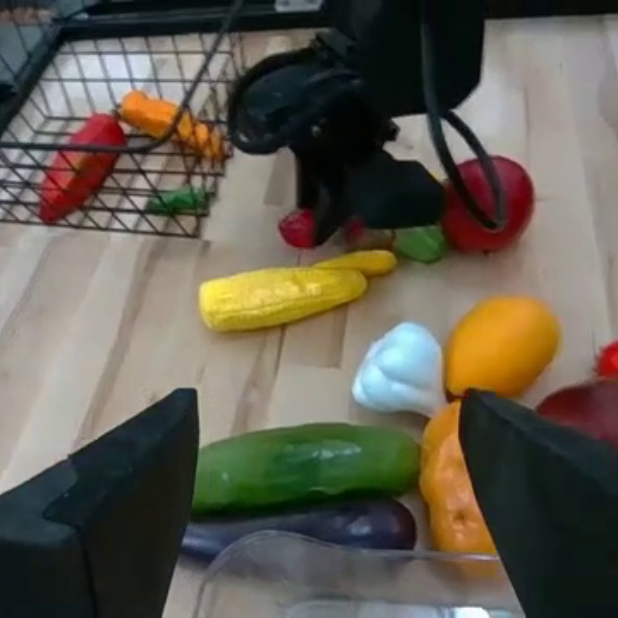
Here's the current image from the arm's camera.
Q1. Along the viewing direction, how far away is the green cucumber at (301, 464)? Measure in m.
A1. approx. 0.315 m

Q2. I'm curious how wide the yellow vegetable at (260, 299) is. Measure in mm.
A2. approx. 38 mm

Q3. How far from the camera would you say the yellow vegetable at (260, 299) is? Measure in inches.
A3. approx. 15.3 in

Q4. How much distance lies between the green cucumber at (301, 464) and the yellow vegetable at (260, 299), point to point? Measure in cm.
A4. approx. 12.3 cm

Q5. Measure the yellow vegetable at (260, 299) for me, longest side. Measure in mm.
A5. approx. 122 mm

